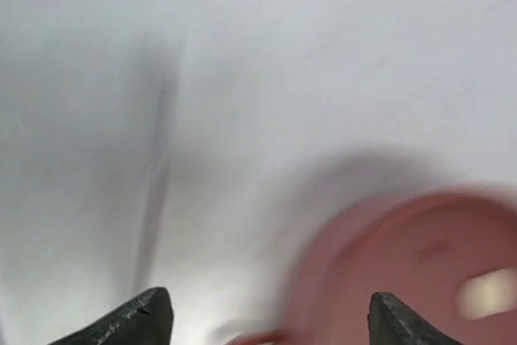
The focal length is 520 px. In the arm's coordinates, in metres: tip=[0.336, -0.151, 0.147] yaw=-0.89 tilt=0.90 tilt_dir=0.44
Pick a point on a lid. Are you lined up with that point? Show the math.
Lid: pixel (464, 258)
Going straight down, the gripper lands at: (209, 272)
Offset right in the picture ~ 0.106 m
Offset up in the picture ~ 0.008 m
Picture right, in the arm's axes = (cos(yaw), sin(yaw)) = (cos(-0.89), sin(-0.89)) = (0.629, -0.777)
Picture up, in the arm's axes = (-sin(yaw), cos(yaw)) = (0.777, 0.629)
Move = offset right * picture right + offset up * picture up = 0.106 * (0.629, -0.777) + 0.008 * (0.777, 0.629) = (0.073, -0.077) m
Goal = tip + move = (0.336, -0.151) + (0.073, -0.077) = (0.409, -0.228) m
Length of the move = sqrt(0.073**2 + (-0.077)**2) = 0.106 m
Lined up (within 0.02 m)? 0.106 >= 0.02, so no
